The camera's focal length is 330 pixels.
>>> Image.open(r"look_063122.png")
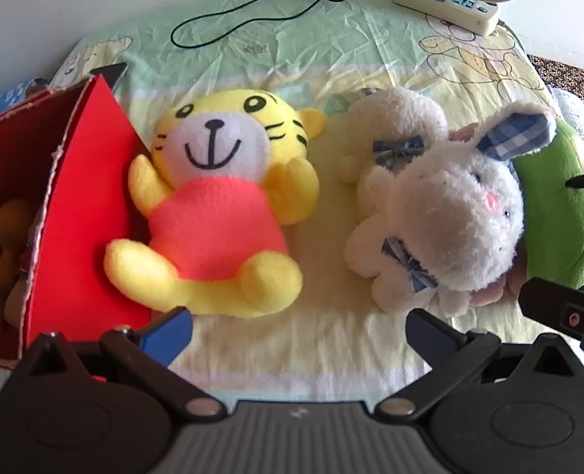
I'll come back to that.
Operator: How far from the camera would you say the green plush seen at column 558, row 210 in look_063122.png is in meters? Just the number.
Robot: 0.138
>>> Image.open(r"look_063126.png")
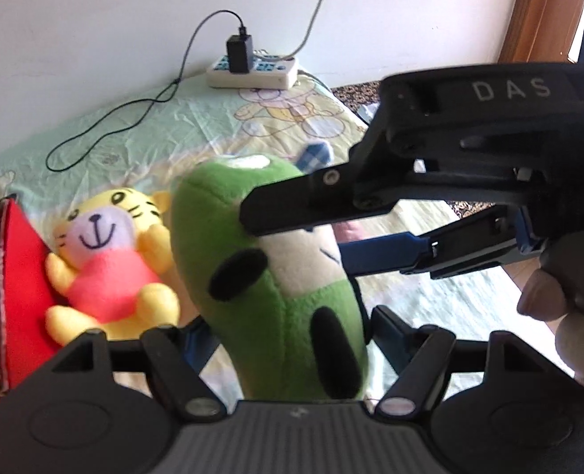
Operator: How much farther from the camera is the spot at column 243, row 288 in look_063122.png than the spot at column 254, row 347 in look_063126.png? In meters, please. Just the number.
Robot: 0.069
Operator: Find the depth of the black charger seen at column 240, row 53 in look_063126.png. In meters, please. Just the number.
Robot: 0.477
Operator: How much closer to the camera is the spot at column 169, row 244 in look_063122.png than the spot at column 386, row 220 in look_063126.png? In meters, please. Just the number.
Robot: 0.131
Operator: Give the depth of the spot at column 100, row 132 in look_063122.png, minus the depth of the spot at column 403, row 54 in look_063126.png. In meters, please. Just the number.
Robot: -0.517
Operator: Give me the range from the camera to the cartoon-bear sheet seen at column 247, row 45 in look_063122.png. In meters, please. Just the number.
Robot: 0.305
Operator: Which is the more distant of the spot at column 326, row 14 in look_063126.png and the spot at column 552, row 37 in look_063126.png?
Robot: spot at column 552, row 37 in look_063126.png
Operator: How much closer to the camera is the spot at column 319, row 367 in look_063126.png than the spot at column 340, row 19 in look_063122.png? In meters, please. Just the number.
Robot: 0.216
